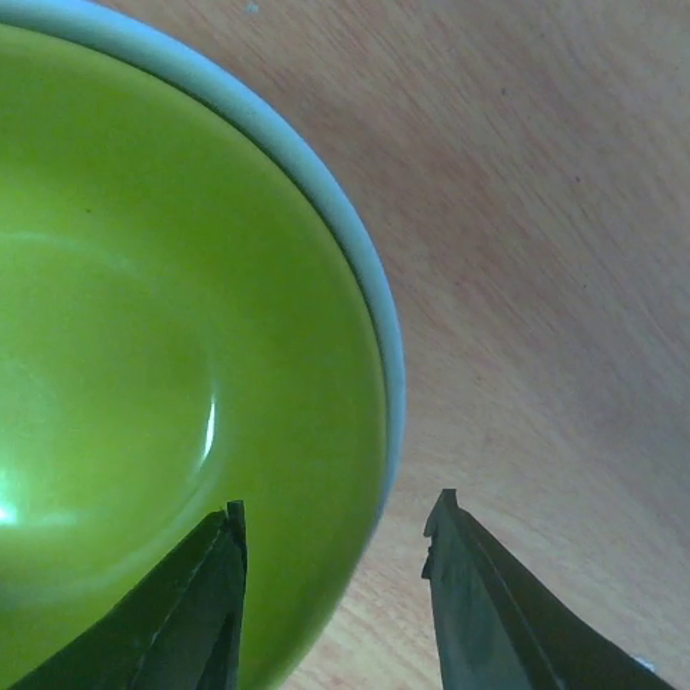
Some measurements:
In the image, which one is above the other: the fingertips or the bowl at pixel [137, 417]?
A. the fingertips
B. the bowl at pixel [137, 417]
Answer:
B
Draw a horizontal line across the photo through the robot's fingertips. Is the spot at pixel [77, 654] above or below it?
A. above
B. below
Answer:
B
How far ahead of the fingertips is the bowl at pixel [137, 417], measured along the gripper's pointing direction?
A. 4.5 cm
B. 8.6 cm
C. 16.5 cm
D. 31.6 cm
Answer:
A
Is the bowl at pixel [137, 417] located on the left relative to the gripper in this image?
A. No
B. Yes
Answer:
B
